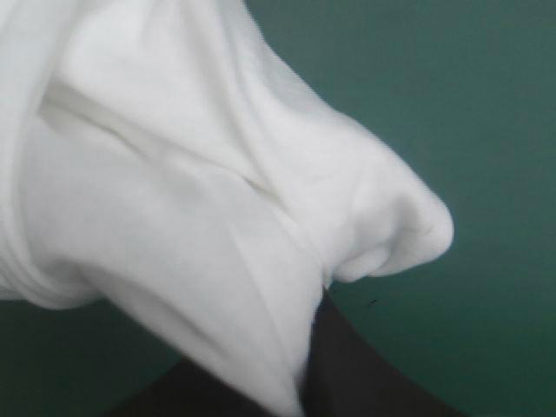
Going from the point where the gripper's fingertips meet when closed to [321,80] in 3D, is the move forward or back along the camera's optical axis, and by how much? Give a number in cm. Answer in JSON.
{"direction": "forward", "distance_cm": 6.5}

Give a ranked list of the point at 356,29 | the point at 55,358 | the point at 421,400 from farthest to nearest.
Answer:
the point at 55,358, the point at 356,29, the point at 421,400

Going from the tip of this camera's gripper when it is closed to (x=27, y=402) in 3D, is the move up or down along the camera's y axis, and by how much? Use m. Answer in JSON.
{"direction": "down", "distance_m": 0.076}

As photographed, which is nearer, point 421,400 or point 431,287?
point 421,400

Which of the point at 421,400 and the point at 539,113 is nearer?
the point at 421,400

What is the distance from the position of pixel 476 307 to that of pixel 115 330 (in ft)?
0.568

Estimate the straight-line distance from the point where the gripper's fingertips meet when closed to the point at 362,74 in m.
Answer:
0.110

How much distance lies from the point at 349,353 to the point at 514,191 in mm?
150

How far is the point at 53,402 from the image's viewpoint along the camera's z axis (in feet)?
0.714

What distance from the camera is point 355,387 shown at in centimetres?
6.7

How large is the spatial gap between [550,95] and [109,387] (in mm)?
246

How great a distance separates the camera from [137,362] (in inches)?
8.41

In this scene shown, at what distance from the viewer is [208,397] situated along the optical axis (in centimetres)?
6.3

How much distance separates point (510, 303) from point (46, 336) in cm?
22.3

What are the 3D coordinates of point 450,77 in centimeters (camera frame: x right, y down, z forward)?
(7.4, -4.7, 18.5)

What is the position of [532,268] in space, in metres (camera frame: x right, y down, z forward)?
(0.117, 0.037, 0.199)

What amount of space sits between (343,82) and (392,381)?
141mm

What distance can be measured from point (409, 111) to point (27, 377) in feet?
0.738

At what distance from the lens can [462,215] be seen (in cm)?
19.6

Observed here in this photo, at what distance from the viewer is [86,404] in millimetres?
217

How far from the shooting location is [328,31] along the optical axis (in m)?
0.183

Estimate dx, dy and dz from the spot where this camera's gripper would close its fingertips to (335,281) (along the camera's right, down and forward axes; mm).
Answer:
(27, 12, 82)

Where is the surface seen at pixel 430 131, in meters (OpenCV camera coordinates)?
(0.068, -0.025, 0.190)

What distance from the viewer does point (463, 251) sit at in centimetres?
19.9

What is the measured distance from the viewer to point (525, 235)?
19.6 centimetres

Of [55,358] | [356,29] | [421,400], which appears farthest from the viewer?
[55,358]
